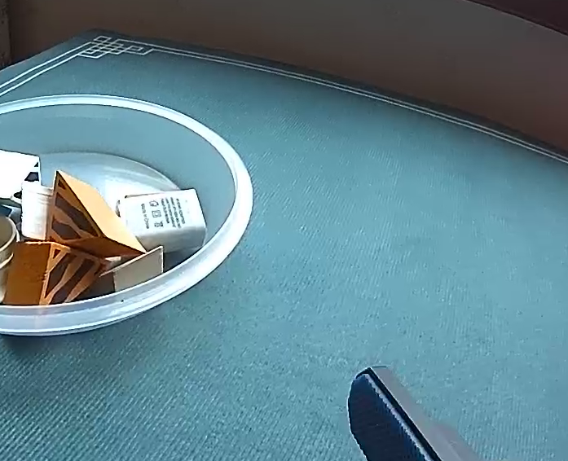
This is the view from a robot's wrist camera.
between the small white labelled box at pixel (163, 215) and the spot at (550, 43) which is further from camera spot at (550, 43)
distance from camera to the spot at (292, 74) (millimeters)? 526
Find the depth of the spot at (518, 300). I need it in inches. 11.4
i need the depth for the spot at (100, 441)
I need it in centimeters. 17.3
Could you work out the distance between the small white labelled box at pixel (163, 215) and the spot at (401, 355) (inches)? 5.5
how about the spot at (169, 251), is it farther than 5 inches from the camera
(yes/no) Yes
